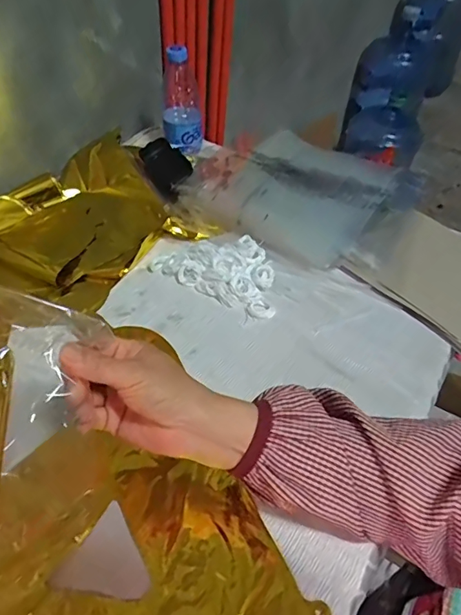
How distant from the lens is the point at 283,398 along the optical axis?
0.360 meters

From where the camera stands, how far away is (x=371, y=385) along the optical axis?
1.562 ft

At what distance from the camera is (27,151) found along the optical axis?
0.642 meters

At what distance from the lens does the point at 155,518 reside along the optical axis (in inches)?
14.98

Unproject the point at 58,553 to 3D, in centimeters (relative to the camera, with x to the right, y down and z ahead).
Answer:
(-13.6, 19.4, 36.4)

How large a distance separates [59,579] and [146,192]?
0.495 m

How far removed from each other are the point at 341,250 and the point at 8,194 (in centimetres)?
45.6

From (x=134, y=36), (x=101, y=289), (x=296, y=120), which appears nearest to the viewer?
(x=101, y=289)

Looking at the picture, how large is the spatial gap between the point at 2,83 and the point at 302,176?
404 millimetres

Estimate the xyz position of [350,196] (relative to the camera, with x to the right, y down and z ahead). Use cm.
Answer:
(15.9, -14.7, 60.9)

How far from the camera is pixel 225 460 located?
13.51 inches

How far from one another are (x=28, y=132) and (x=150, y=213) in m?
0.198

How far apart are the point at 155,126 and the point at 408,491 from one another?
698 mm

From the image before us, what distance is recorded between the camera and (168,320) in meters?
0.539

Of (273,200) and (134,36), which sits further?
(134,36)

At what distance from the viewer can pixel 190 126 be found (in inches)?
29.31

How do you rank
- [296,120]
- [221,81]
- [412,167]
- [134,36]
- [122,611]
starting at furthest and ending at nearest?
1. [412,167]
2. [296,120]
3. [221,81]
4. [134,36]
5. [122,611]

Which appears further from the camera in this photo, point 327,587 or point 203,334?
point 203,334

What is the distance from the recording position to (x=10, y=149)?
0.619 metres

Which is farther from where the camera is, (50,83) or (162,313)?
(50,83)

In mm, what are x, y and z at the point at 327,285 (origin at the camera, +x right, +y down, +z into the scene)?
(121, -27, 576)

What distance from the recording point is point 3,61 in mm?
562

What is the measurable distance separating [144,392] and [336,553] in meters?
0.196
